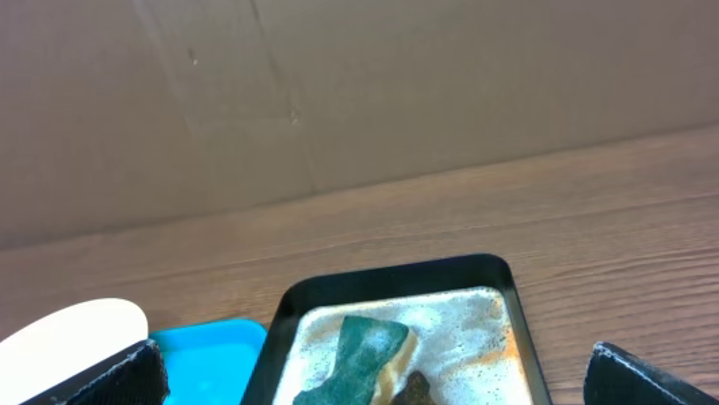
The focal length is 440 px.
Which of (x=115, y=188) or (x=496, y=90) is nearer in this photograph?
(x=496, y=90)

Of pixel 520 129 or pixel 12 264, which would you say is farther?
pixel 12 264

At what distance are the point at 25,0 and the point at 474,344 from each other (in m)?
0.68

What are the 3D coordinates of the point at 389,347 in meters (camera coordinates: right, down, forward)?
(0.021, 0.100, 0.303)

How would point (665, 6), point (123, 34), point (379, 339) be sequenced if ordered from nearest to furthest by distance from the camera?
point (379, 339)
point (665, 6)
point (123, 34)

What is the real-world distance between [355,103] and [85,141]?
41.2 cm

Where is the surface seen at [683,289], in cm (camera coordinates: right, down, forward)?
(24.5, 6.6, 32.2)

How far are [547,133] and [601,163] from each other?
0.08 meters

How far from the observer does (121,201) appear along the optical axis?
713mm

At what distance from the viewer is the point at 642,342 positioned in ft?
0.95

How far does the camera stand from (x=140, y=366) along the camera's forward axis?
87mm

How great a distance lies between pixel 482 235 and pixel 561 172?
0.16m

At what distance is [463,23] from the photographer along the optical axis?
0.52 metres

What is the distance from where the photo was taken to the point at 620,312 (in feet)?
1.04

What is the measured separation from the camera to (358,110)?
592 mm

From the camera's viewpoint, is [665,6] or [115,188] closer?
[665,6]

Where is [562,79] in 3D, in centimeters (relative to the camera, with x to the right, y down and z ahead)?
(25.6, -15.5, 54.2)

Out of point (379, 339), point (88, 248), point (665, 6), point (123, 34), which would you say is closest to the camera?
point (379, 339)

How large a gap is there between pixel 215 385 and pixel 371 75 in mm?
399

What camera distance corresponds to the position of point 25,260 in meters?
0.71

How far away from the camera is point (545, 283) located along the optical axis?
0.37m

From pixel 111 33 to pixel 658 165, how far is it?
694 millimetres

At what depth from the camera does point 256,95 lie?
597mm
